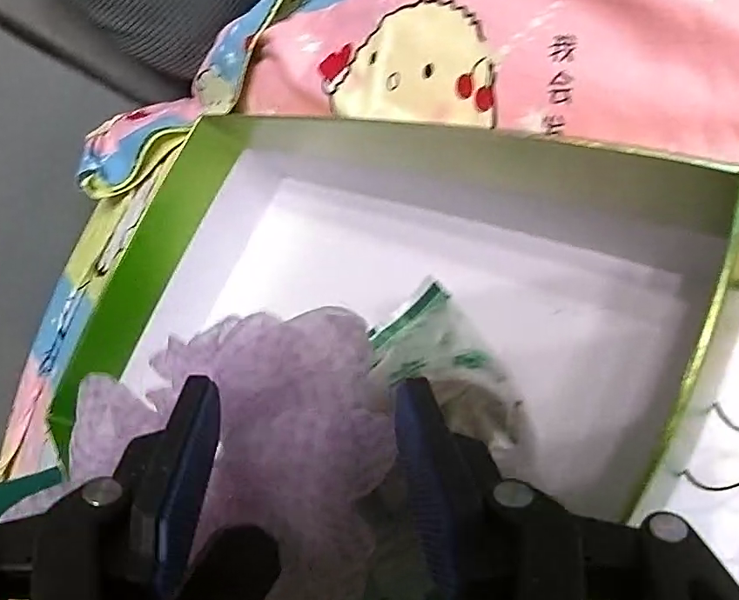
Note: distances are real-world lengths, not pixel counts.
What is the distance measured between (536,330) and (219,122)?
0.197 m

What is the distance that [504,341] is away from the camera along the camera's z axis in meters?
0.198

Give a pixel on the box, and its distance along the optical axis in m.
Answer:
(482, 142), 0.151 m

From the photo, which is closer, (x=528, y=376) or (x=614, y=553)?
(x=614, y=553)

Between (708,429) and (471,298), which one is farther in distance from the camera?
(471,298)

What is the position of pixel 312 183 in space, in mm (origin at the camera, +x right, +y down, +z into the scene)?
(-32, -67, 301)

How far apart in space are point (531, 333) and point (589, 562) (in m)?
0.123

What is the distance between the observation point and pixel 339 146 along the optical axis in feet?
0.720

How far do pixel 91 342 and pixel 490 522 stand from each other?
0.855 feet

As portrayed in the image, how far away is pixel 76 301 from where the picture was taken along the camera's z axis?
54.4 centimetres

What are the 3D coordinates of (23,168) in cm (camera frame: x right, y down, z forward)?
(-43.3, -16.1, 55.6)

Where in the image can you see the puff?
(299, 385)

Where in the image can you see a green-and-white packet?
(447, 350)

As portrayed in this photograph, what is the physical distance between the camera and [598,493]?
0.155 meters

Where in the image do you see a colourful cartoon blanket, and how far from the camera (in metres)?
(656, 37), 0.191 metres

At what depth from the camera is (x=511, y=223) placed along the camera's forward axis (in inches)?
8.06

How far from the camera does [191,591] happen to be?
0.095m

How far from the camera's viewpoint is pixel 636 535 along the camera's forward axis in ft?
0.262

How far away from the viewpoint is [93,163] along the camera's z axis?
505 mm

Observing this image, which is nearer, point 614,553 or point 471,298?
point 614,553

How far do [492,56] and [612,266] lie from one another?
0.145 metres
